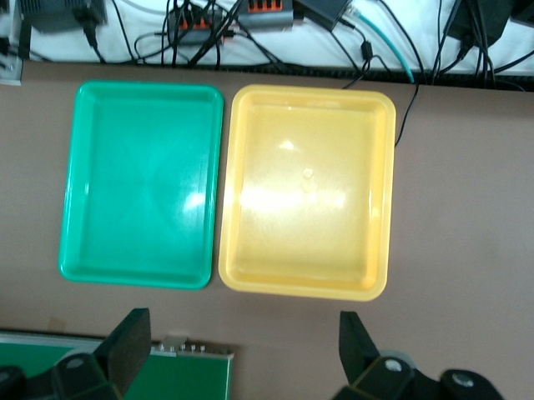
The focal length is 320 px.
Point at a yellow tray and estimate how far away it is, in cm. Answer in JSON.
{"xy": [306, 210], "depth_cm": 53.8}
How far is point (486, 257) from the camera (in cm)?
52.4
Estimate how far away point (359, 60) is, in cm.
55.4
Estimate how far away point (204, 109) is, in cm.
55.6
